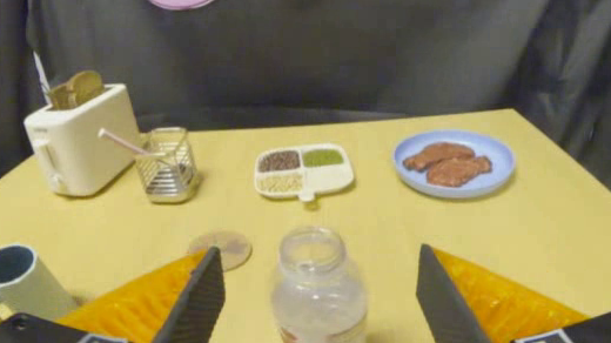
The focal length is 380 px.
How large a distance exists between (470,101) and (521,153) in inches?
11.29

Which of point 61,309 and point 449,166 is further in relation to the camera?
point 449,166

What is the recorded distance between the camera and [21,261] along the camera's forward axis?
1.056 feet

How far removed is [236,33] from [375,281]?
727mm

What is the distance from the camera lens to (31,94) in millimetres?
1004

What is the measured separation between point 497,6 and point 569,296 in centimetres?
69.8

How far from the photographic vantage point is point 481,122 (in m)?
0.707

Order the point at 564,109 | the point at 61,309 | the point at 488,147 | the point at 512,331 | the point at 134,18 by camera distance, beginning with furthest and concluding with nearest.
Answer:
1. the point at 134,18
2. the point at 564,109
3. the point at 488,147
4. the point at 61,309
5. the point at 512,331

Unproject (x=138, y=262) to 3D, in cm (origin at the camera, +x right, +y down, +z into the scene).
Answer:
(-22.2, 14.7, 47.1)

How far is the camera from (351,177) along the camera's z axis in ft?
1.873

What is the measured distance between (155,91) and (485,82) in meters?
0.863

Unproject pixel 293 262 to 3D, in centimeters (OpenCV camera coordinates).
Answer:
(-0.8, 6.1, 21.9)

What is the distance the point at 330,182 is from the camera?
571mm

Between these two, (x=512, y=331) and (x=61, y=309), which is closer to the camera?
(x=512, y=331)

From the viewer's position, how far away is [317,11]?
2.585 feet

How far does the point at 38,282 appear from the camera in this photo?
0.969 feet

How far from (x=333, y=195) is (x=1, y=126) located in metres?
1.049

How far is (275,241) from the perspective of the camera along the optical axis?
1.596 ft

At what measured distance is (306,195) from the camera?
54.9cm

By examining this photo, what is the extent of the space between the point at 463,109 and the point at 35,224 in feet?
3.062

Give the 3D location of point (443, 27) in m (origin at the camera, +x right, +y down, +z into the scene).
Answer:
(0.305, -0.356, 0.753)

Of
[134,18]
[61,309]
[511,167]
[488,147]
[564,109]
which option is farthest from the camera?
[134,18]

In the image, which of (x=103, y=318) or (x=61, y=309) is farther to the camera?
(x=61, y=309)
